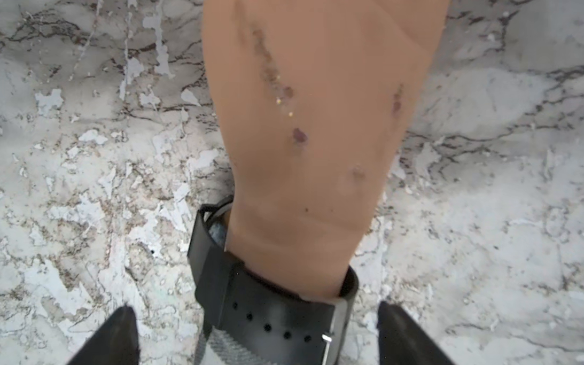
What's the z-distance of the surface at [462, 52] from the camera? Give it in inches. ~5.8 in
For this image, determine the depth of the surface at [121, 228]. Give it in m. ~0.176 m
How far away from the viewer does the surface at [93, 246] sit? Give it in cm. ~17.9 cm
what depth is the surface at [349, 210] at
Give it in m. ~0.125 m
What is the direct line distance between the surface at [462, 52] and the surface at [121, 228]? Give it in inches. ~6.7 in
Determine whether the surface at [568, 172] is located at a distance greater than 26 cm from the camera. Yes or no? No
